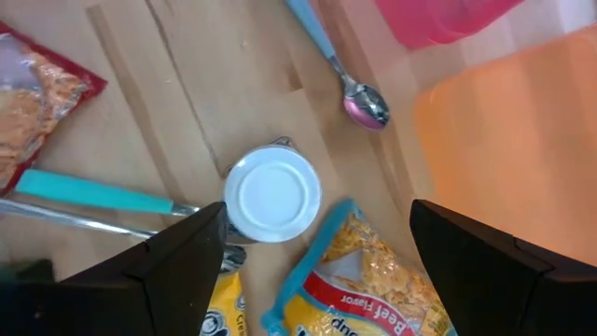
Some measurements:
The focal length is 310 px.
### To slide the blue-handled spoon at 364,105 toward the teal-handled utensil at 89,195, which way should I push it, left or right, from the camera's view?
left

### Which side of centre, left or right, is the only one the teal-handled utensil at 89,195 is present in?
left

### From the wrist camera's view, which side of the blue-handled spoon at 364,105 faces toward the gripper: left or right?
left

